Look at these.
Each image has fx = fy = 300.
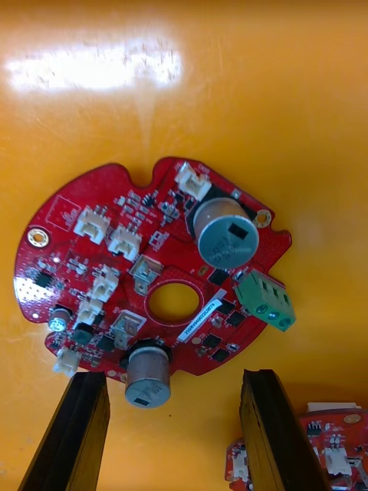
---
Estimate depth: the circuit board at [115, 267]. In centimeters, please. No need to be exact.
10 centimeters

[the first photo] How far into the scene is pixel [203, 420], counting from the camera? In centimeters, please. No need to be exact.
14 centimeters

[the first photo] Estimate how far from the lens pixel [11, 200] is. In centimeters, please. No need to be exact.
10 centimeters

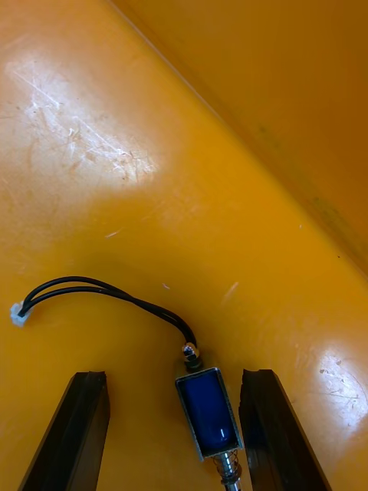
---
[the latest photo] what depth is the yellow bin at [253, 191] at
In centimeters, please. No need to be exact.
12 centimeters

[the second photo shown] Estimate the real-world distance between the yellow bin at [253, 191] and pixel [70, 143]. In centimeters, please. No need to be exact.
7 centimeters

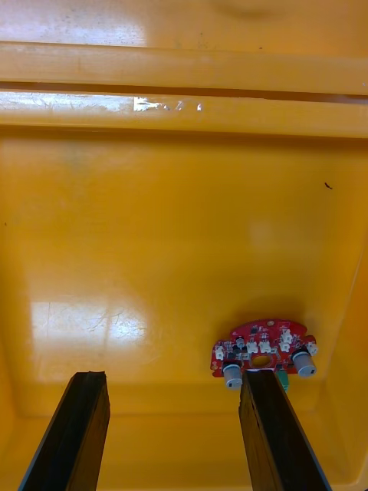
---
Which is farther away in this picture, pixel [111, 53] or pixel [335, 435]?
pixel [335, 435]

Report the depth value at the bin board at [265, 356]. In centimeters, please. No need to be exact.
27 centimeters

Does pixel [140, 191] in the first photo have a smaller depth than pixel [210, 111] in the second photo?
yes

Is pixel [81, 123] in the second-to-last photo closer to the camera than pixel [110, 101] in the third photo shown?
yes

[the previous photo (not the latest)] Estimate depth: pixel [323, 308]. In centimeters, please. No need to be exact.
12 centimeters

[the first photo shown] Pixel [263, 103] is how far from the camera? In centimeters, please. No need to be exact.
9 centimeters

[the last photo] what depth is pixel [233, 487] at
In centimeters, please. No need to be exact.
26 centimeters

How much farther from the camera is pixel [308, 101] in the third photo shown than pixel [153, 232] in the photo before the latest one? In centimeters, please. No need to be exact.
3 centimeters

